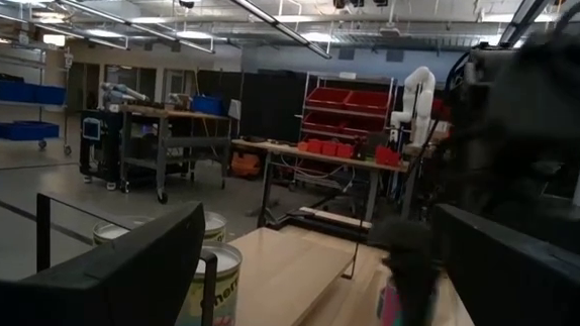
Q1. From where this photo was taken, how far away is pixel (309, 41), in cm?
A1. ~486.6 centimetres

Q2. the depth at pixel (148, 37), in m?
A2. ~4.980 metres

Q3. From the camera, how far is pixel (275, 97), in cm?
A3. ~408.0 centimetres

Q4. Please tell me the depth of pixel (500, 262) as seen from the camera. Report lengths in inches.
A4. ~3.1 inches

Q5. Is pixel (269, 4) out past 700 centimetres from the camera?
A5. no

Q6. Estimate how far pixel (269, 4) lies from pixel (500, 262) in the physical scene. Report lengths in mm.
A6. ~4754 millimetres

